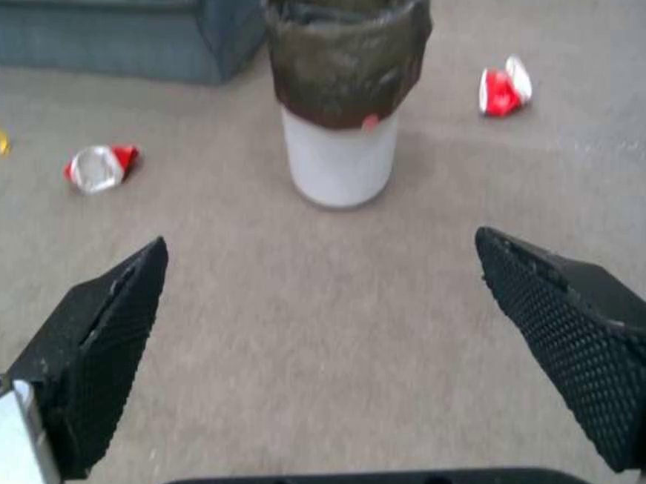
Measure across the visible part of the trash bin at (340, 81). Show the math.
Actual size ≈ 23.8 cm
Opposite edges: (275, 90), (420, 72)
Size in pixels = sqrt((420 - 275)^2 + (90 - 72)^2) = 146 px
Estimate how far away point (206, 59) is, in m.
1.09
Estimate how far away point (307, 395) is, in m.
0.48
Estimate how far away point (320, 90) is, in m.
0.55
